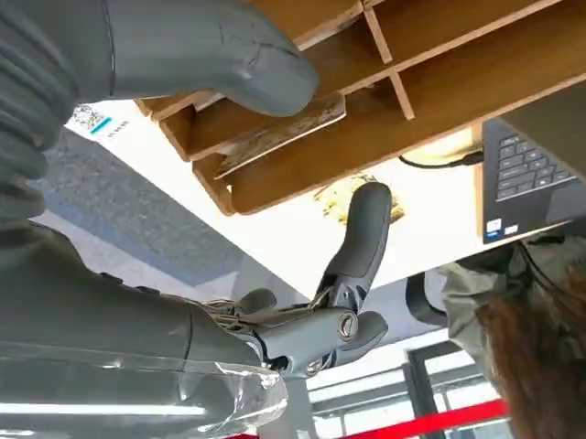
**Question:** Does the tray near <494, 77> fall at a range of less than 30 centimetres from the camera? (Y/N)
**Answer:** Y

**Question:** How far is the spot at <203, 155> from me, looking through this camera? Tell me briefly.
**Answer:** About 19.1 centimetres from the camera.

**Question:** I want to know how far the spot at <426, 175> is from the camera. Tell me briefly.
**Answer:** Roughly 40.5 centimetres from the viewpoint.

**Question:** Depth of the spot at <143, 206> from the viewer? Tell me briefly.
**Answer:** Somewhere near 158.0 centimetres.

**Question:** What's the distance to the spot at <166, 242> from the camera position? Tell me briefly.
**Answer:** The depth is 178.7 centimetres.

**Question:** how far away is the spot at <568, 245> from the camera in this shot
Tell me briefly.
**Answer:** Depth: 68.3 centimetres.

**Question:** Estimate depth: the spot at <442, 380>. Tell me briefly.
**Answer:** Roughly 357.7 centimetres.

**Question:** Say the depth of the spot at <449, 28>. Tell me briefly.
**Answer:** The depth is 15.8 centimetres.

